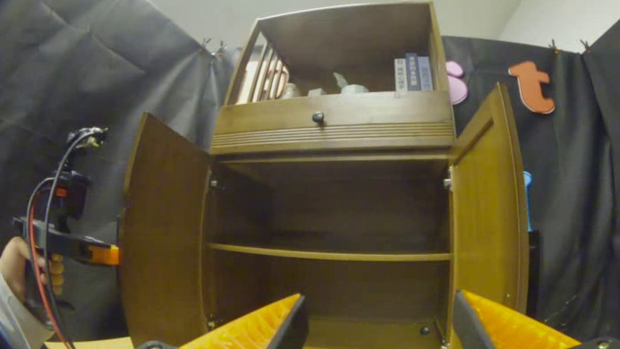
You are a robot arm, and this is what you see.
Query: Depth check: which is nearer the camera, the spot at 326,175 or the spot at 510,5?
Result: spot at 326,175
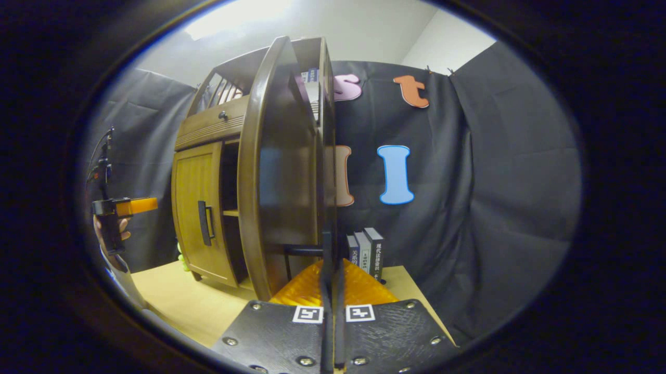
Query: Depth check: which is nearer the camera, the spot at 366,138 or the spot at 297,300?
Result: spot at 297,300
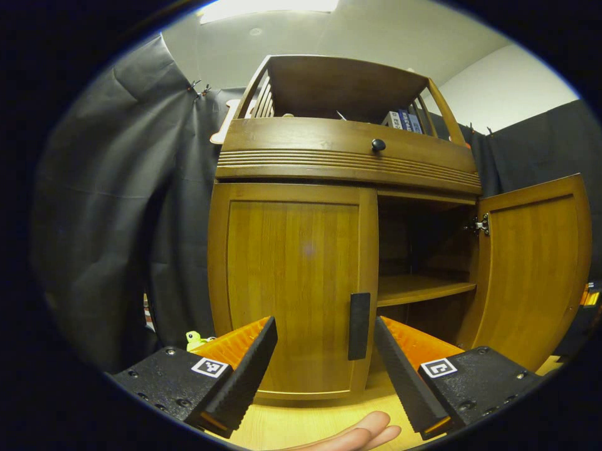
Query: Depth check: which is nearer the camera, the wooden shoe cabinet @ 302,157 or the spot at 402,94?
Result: wooden shoe cabinet @ 302,157
